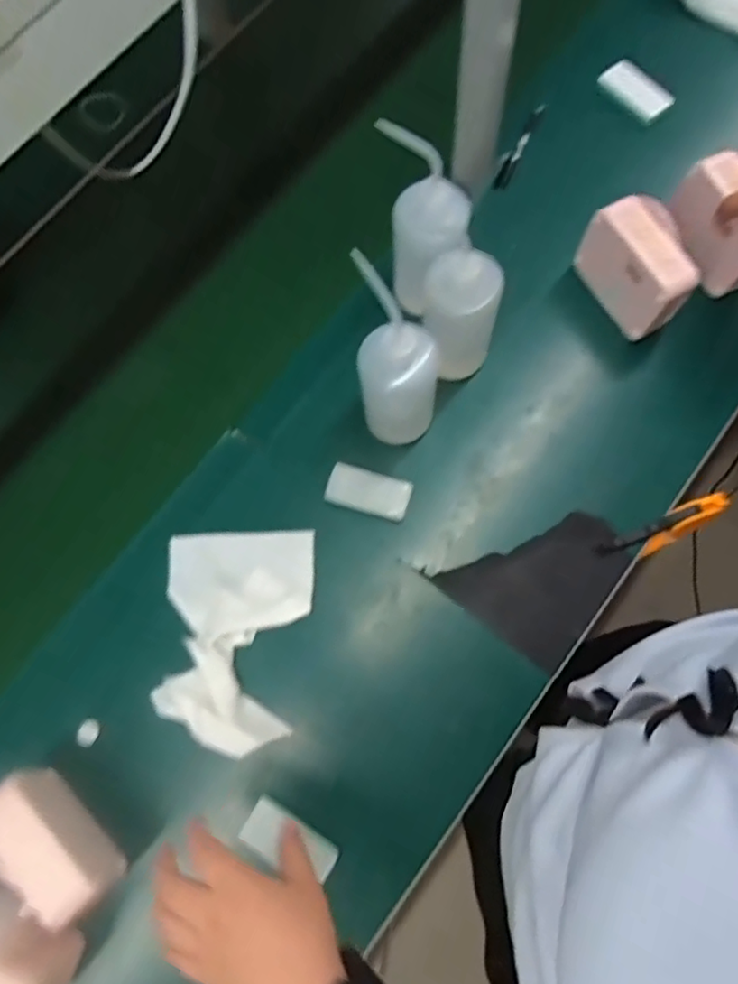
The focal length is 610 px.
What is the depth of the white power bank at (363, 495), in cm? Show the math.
Endpoints: (327, 481), (408, 504)
Physical size ≈ 9.3 cm
Size in pixels = sqrt((408 - 327)^2 + (504 - 481)^2) = 84 px
Depth = focal length * physical size / size in pixels = 610 * 9.3 / 84 = 67.5 cm
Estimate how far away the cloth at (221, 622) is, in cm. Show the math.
Endpoints: (251, 532), (224, 756)
Physical size ≈ 23.5 cm
Size in pixels = sqrt((251 - 224)^2 + (756 - 532)^2) = 226 px
Depth = focal length * physical size / size in pixels = 610 * 23.5 / 226 = 63.4 cm
